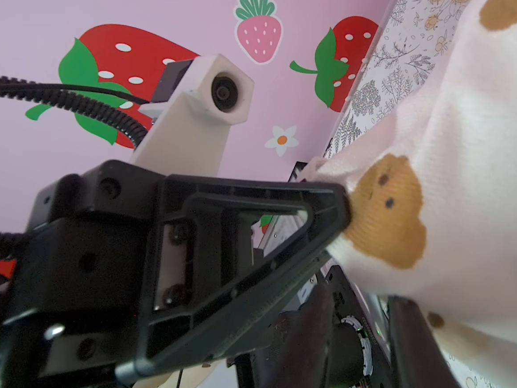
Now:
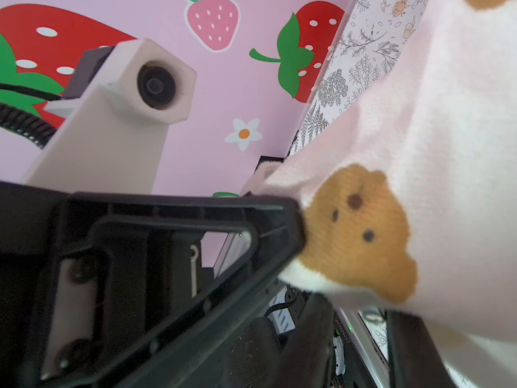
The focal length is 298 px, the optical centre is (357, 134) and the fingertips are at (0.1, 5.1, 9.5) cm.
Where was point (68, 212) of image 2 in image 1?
[166, 190]
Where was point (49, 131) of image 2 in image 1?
[139, 128]
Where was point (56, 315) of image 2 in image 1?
[161, 265]
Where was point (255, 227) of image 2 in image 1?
[311, 206]
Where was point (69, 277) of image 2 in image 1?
[169, 238]
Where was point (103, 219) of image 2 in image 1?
[194, 195]
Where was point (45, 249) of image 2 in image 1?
[152, 216]
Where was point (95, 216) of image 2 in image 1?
[186, 193]
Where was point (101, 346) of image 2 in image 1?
[192, 292]
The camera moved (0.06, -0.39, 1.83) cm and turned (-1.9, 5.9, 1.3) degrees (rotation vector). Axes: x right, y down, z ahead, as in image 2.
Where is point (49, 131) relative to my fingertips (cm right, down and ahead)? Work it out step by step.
In image 1: (139, 128)
Lens distortion: small
Without the rotation = (139, 128) rotated by (1.9, -5.9, -1.3) degrees = (87, 123)
Disparity in x = 87 - 49 = 38 px
Pixels from centre = 87 - 357 = -270 px
Depth = (focal length · move right - pixels from centre · move ahead) / disparity = (298 · 0.06 - (-270) · 1.83) / 38 = (17.88 - (-494.1)) / 38 = 511.98 / 38 = 13.5 cm
Right of the camera = (x - centre x) · depth / focal length = (49 - 357) · 13.5 / 298 = -14.0 cm
Down from the camera = (y - centre y) · depth / focal length = (131 - 134) · 13.5 / 298 = -0.1 cm
From the fingertips = (right, down, depth) - fingertips = (-14.0, -0.1, 13.5) - (0.1, 5.1, 9.5) = (-14.1, -5.2, 4.0) cm
Between the fingers? no
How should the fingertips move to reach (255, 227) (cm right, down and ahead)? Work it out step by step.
In image 1: (311, 206)
Lens distortion: small
Without the rotation = (311, 206) rotated by (1.9, -5.9, -1.3) degrees = (281, 198)
Disparity in y = 198 - 227 = -29 px
Pixels from centre = 198 - 134 = 64 px
Depth = (focal length · move down - pixels from centre · move ahead) / disparity = (298 · (-0.39) - 64 · 1.83) / (-29) = (-116.22 - 117.12) / (-29) = -233.34 / (-29) = 8.0 cm
Right of the camera ≈ -2.7 cm
Down from the camera ≈ 2.3 cm
From the fingertips = (right, down, depth) - fingertips = (-2.7, 2.3, 8.0) - (0.1, 5.1, 9.5) = (-2.8, -2.8, -1.5) cm
Between the fingers? no
